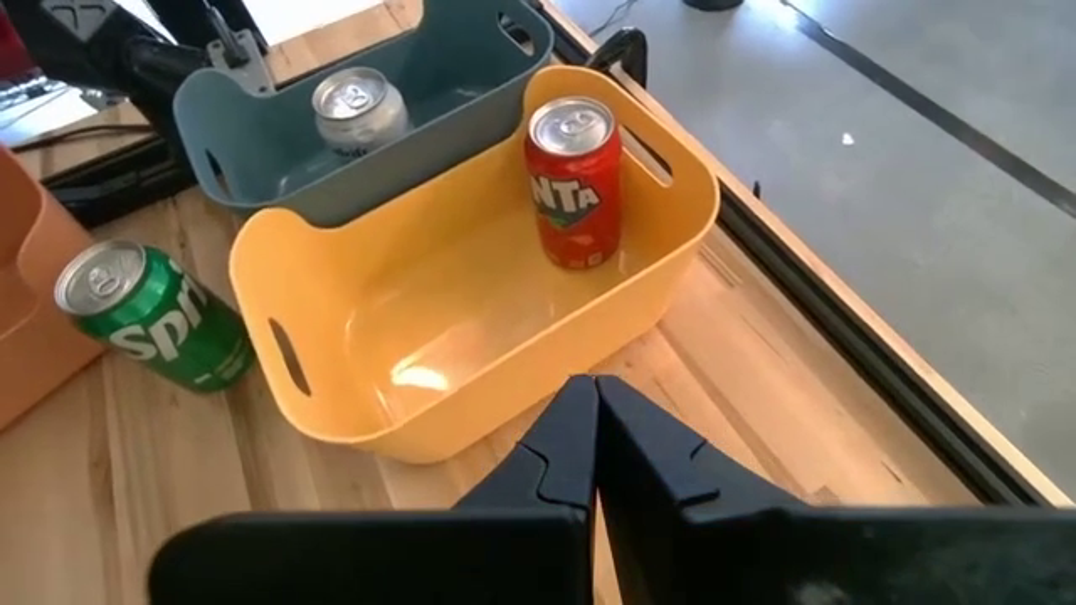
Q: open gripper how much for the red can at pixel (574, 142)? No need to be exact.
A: roughly 6 cm
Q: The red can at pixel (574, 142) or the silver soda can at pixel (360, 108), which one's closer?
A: The red can is closer to the camera.
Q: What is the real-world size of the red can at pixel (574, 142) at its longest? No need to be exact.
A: Roughly 12 cm.
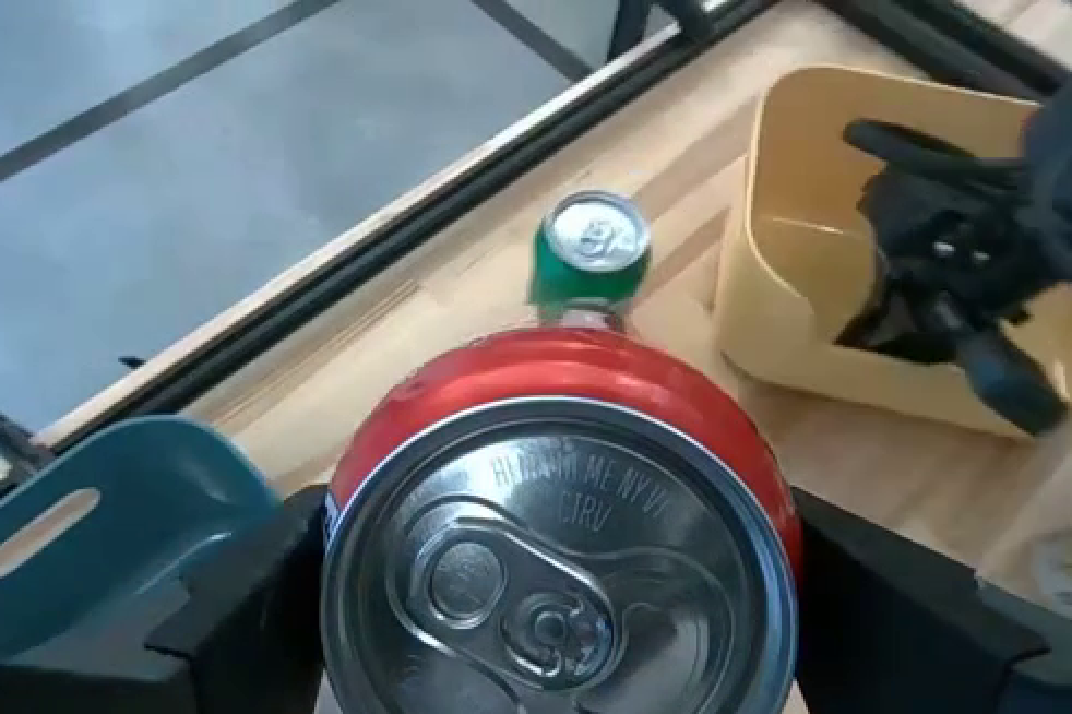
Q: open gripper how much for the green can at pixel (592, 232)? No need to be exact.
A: roughly 6 cm
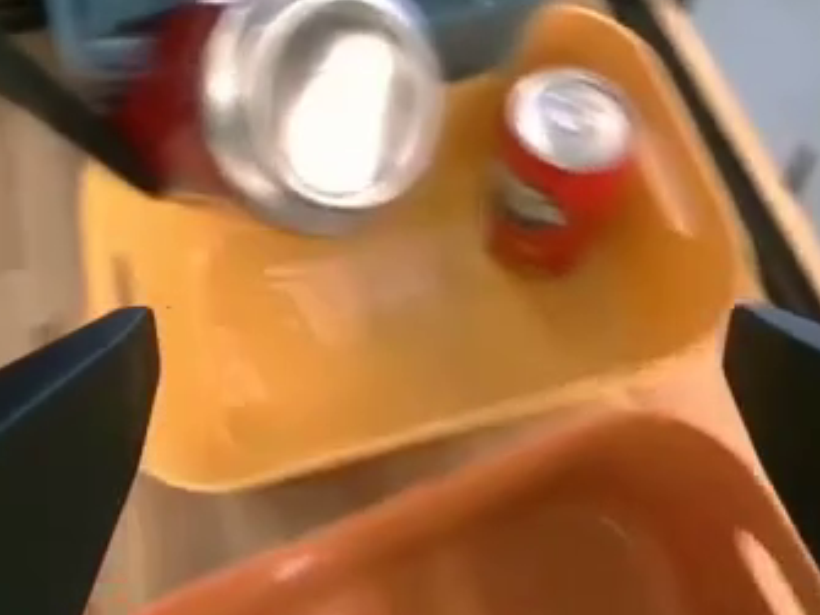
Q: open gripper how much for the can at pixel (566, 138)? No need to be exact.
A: roughly 6 cm
